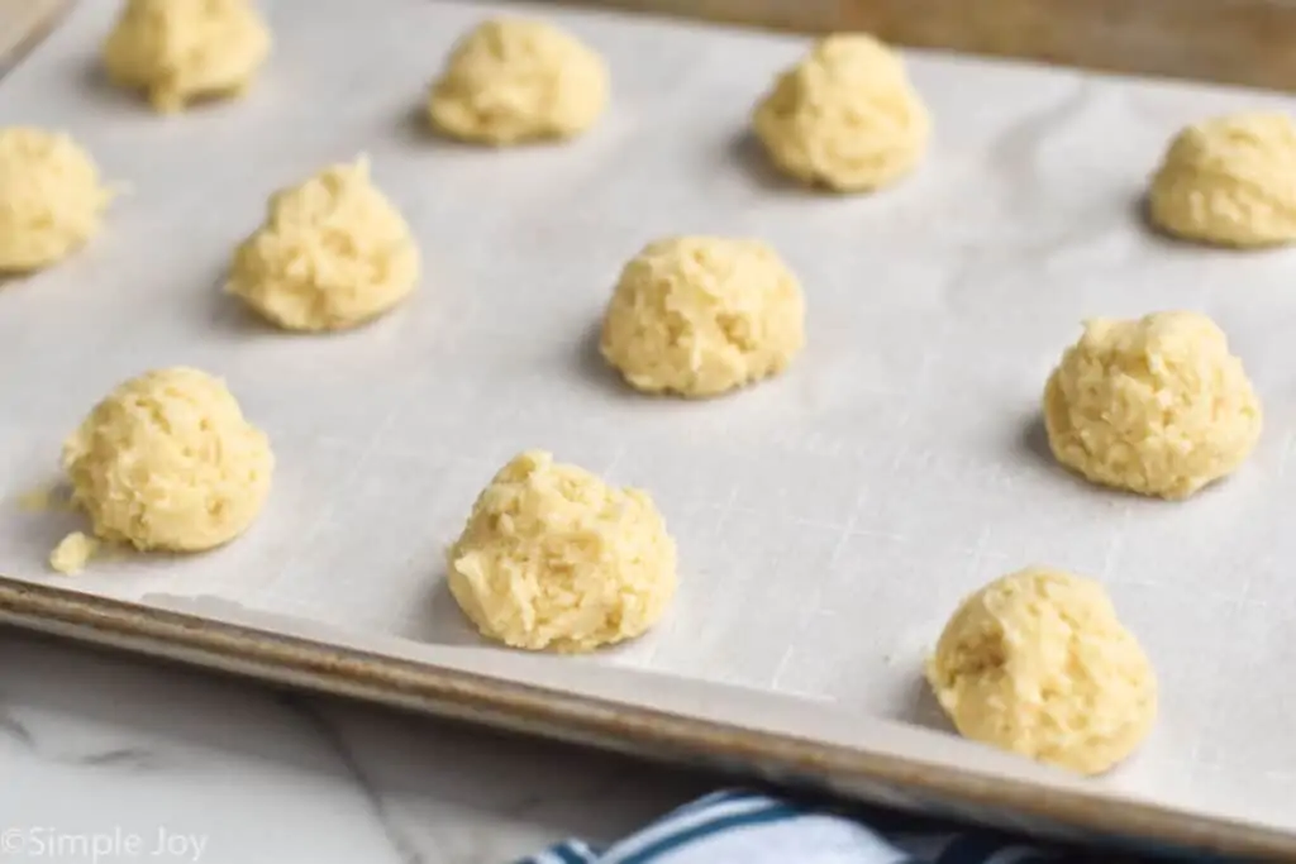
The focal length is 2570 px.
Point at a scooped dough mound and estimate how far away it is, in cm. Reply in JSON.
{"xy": [561, 559], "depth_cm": 45.1}
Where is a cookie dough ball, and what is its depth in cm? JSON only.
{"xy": [1046, 671], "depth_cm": 42.1}
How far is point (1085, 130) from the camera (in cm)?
57.3
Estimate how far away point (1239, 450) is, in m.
0.473
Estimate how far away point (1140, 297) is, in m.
0.523
